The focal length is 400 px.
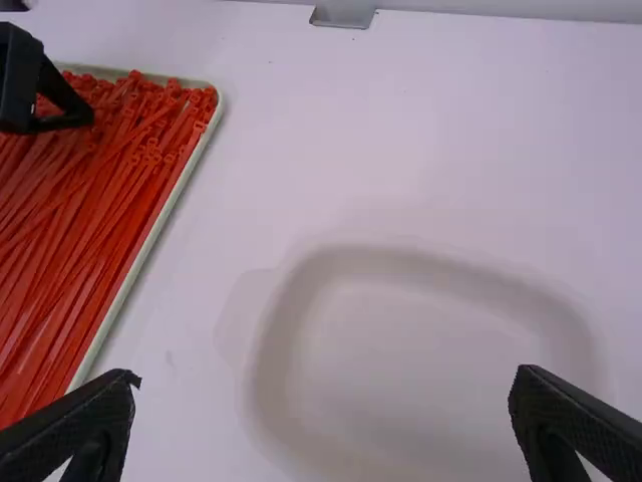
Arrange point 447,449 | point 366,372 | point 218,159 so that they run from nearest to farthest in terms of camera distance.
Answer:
point 447,449 < point 366,372 < point 218,159

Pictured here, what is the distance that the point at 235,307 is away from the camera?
286mm

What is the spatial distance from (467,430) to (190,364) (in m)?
0.185

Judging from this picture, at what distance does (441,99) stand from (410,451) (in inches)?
10.72

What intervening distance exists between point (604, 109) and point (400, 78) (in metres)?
0.165

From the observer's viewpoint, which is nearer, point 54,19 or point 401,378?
point 401,378

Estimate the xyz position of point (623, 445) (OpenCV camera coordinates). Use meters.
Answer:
(0.047, 0.031, 0.061)

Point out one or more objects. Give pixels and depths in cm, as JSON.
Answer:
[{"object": "dish", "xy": [421, 351], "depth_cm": 25.1}]

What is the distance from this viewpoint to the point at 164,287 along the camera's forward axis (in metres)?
0.302

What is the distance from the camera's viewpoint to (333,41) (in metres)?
0.389

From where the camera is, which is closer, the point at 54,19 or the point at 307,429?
the point at 307,429

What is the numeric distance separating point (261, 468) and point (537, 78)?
365mm

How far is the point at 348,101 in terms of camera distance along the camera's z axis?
0.352 meters

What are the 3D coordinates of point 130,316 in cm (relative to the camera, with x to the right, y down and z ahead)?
(-14.5, 5.4, 29.7)

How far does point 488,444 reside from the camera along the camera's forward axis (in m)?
0.223

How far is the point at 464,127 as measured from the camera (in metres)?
0.320

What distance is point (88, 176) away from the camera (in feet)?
1.105

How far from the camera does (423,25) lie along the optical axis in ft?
1.241
